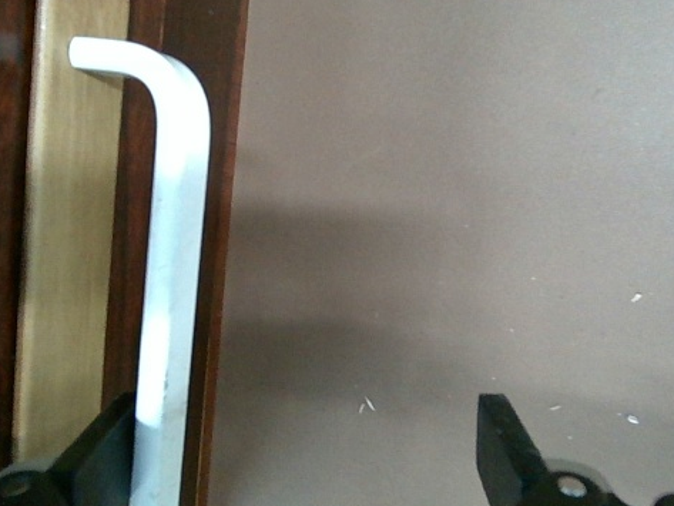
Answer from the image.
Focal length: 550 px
Self-check: in my camera frame, up or down to aim at the handle near x=174, y=294?

up

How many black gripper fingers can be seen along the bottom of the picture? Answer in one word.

Two

Sideways adjustment for the handle near x=174, y=294? (Unit: meters)

0.03 to the left

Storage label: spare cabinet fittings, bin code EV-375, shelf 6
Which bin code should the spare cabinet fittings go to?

The spare cabinet fittings should go to bin EV-375.

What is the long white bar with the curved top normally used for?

Pulling something open

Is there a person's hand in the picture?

No, there isn't

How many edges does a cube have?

Twelve edges

